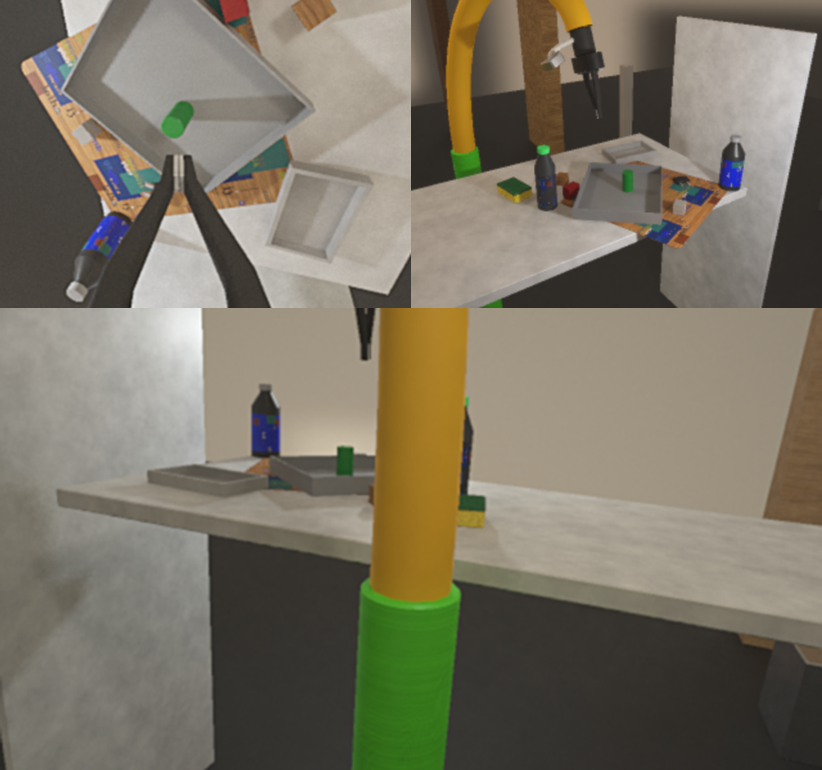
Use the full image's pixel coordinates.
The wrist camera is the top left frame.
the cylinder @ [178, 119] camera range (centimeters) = 34.5
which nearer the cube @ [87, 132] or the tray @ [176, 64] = tray
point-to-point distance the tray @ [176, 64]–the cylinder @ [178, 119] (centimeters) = 8.4
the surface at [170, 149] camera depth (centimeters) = 44.6
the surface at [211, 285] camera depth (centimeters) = 69.6
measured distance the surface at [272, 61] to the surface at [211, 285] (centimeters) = 56.5
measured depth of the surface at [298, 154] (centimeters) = 41.2
